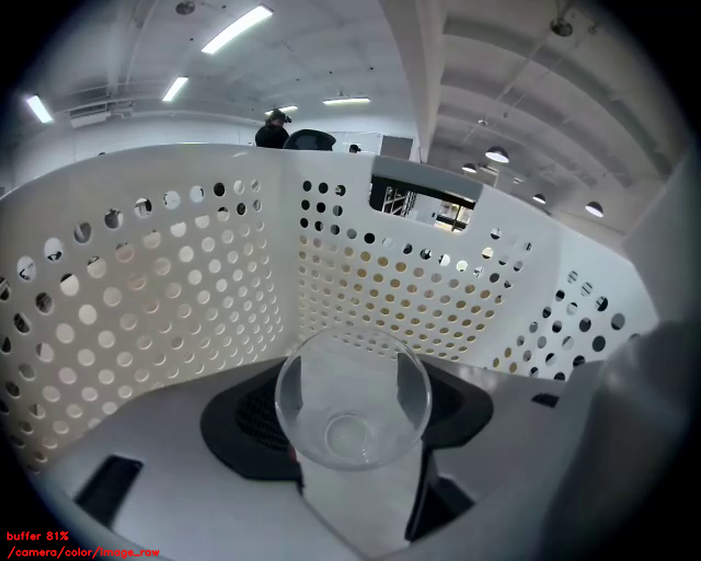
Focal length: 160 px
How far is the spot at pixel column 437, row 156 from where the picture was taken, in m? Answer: 5.00m
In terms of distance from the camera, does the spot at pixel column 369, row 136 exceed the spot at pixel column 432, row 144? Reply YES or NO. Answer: NO
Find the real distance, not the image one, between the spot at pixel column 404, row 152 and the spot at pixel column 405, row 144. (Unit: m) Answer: 0.25m
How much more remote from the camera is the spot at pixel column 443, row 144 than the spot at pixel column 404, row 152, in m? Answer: 0.79m
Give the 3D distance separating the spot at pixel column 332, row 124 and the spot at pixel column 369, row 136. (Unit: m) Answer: 1.21m
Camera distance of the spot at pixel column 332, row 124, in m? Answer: 3.91m
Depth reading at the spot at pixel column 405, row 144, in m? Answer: 3.72m
